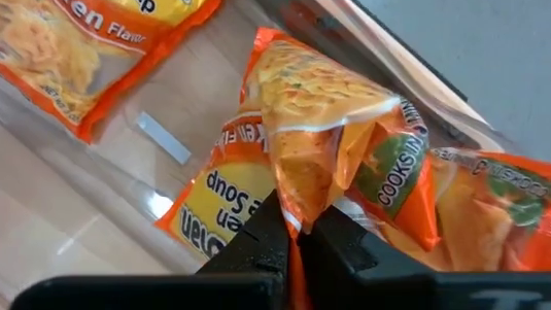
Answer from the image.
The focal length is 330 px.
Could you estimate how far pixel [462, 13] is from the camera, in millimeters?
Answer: 234 millimeters
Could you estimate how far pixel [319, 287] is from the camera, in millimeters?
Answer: 79 millimeters
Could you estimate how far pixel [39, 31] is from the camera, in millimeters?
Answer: 142 millimeters
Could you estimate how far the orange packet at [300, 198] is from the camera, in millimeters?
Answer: 88 millimeters
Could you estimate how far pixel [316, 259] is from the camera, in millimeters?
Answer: 80 millimeters
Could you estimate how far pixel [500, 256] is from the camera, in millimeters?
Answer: 91 millimeters
